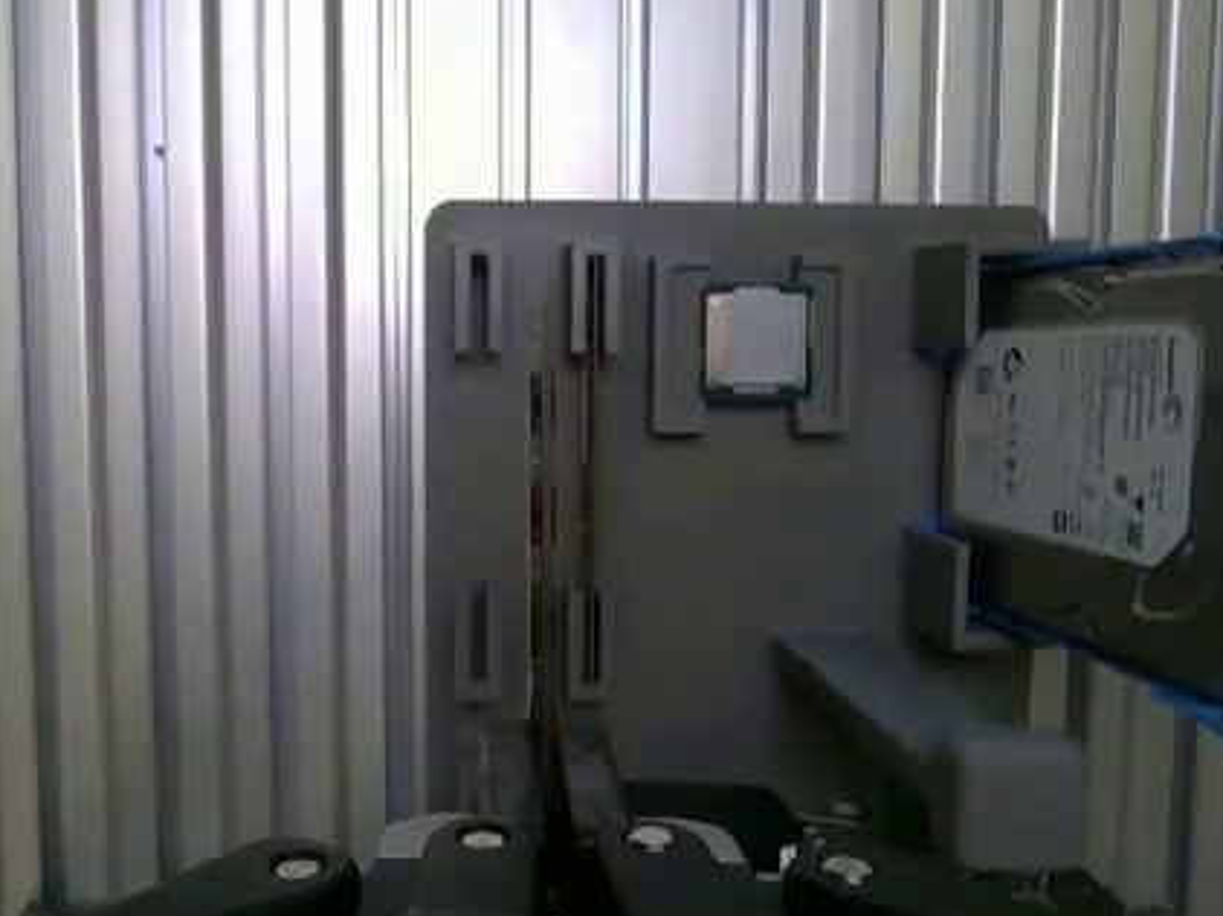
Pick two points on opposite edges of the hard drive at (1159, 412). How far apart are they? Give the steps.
Physical size ≈ 10.1 cm
Endpoints: (1159, 256), (1159, 676)
Size in pixels = 676 - 256 = 420 px
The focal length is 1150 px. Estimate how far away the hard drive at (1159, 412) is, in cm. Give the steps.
Depth = focal length × physical size / size in pixels = 1150 × 10.1 / 420 = 27.7 cm
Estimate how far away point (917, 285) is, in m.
0.369
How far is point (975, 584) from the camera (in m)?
0.354
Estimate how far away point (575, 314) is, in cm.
35.0
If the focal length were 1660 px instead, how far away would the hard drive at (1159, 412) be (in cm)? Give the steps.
Depth = focal length × physical size / size in pixels = 1660 × 10.1 / 420 = 39.9 cm
